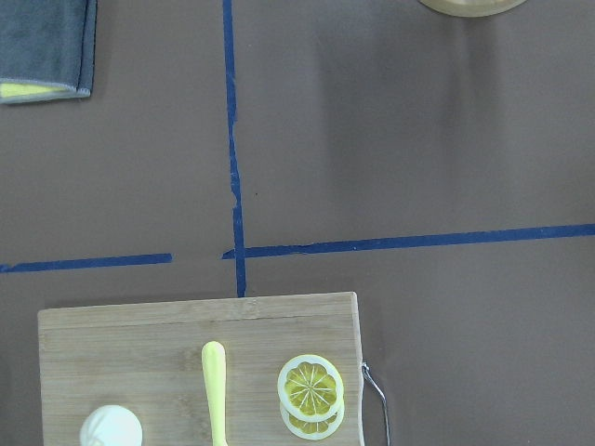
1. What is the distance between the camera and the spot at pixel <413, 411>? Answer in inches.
Approx. 15.2 in.
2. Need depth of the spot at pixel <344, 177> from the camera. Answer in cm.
Approx. 40.7 cm.
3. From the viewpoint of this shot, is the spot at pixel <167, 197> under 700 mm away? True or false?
True.
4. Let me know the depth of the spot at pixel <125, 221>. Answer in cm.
Approx. 44.8 cm.
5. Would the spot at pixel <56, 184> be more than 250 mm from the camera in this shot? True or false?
True.
